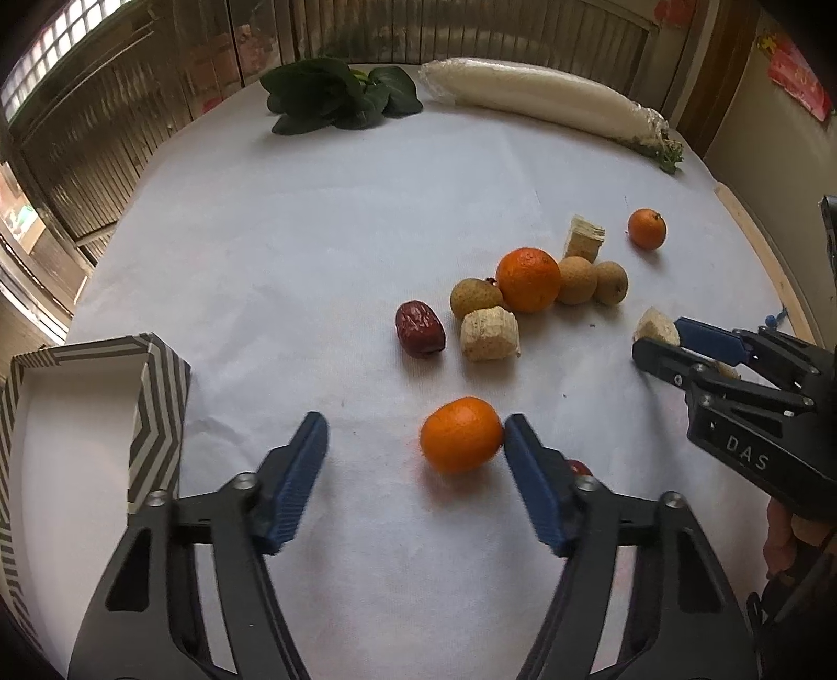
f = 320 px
Prompt: Is the claim 'the wrapped white radish is nearer the camera than the small orange at x=461, y=441' false?
Response: yes

Prompt: First claim: the wrapped white radish is closer to the camera than the small orange at x=461, y=441. Second claim: the small orange at x=461, y=441 is closer to the camera than the wrapped white radish. Which should be accepted, the second claim or the first claim?
Response: the second claim

